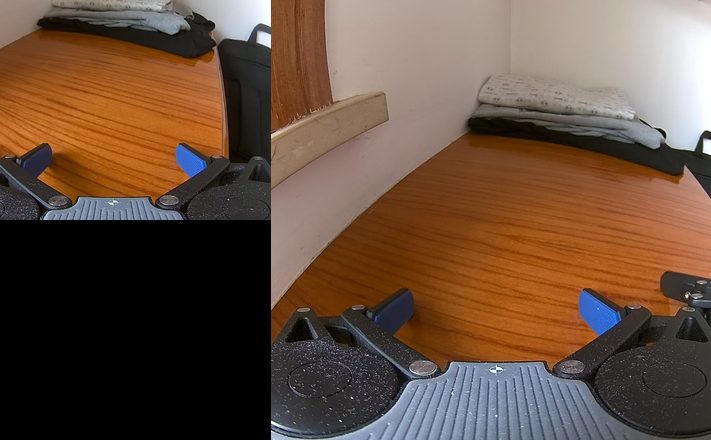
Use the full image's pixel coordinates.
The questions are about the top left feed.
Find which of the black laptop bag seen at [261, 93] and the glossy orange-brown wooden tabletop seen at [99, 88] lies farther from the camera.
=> the black laptop bag
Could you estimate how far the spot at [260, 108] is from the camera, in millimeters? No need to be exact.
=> ~377 mm
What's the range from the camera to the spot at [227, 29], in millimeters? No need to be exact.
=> ~533 mm
